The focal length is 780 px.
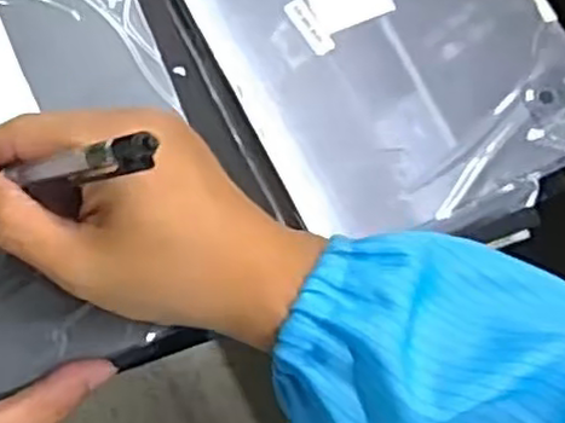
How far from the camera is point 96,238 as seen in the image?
0.970 ft

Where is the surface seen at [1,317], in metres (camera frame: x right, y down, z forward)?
(-0.131, 0.051, 0.353)

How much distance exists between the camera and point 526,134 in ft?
1.416

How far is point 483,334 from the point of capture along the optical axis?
31.9cm

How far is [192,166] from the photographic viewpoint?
1.035ft

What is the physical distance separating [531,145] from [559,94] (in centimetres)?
2.9

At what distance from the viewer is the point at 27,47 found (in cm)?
35.8

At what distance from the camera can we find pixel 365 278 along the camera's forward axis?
314 millimetres

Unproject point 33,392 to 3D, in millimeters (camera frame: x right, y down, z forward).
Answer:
(-109, 80, 334)

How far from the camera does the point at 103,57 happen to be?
372mm

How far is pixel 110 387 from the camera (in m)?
0.997

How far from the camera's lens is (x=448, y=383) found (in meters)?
0.307

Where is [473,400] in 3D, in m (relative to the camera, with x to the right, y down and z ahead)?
(0.058, 0.063, 0.307)

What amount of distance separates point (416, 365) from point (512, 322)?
0.043 m
